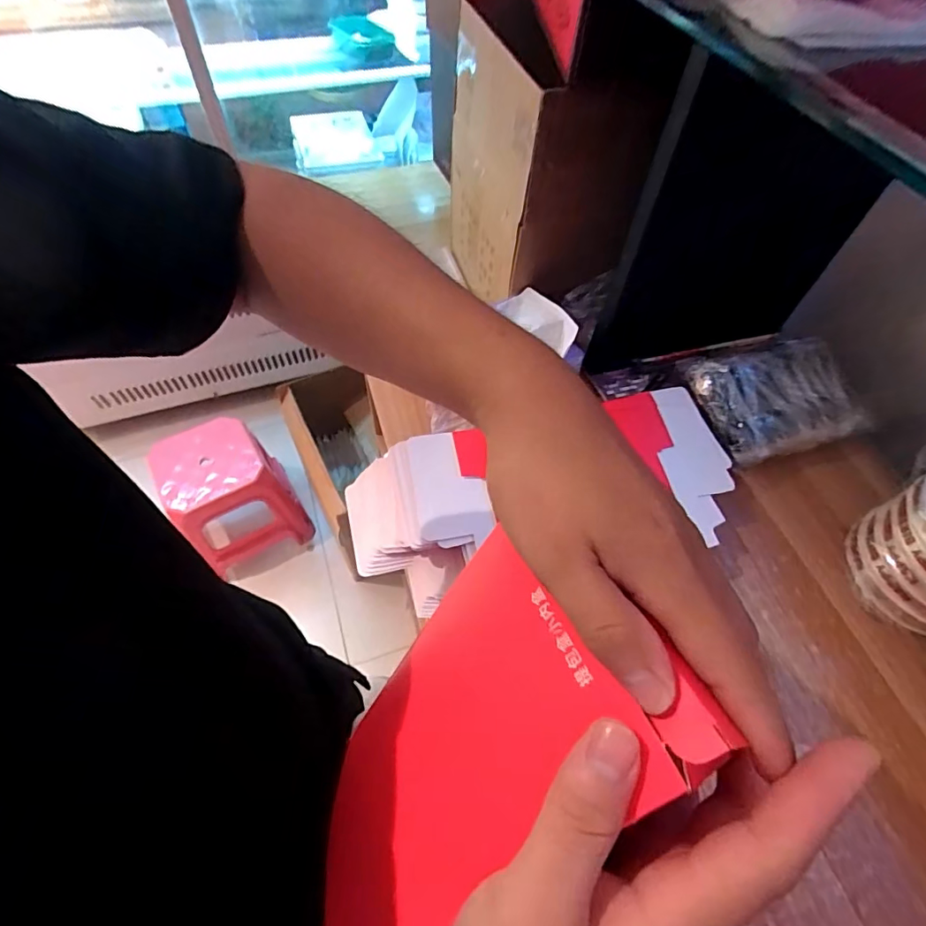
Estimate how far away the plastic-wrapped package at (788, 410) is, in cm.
62.8
